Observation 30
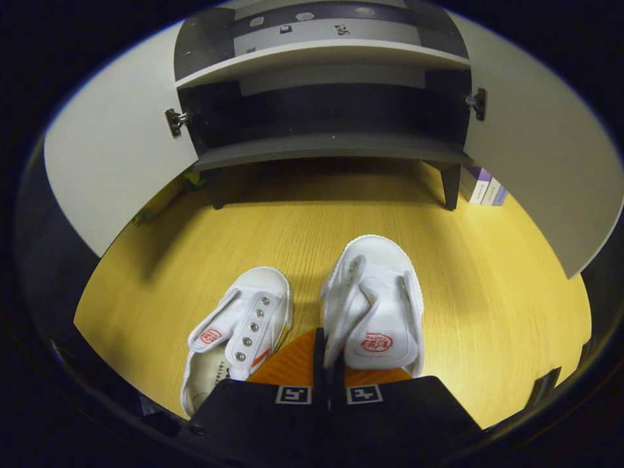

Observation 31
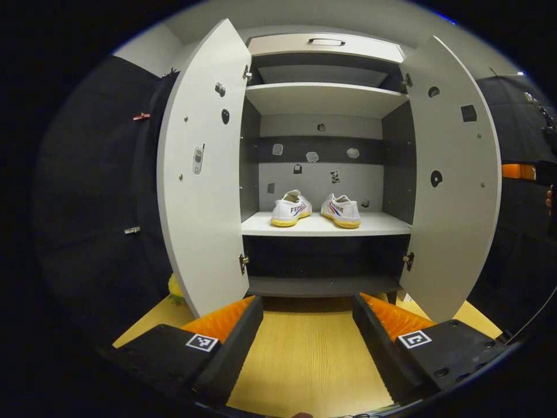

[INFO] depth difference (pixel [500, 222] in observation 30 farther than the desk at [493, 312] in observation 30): 112 mm.
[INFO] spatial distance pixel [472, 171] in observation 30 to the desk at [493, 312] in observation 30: 309 mm.
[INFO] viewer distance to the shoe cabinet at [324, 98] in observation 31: 485 mm.
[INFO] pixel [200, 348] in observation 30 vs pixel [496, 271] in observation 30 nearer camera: Pixel [200, 348] in observation 30.
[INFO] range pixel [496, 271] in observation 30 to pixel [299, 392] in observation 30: 322 mm.
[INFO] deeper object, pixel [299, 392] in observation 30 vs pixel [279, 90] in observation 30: Pixel [279, 90] in observation 30.
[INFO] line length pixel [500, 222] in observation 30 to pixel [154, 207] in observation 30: 798 mm.
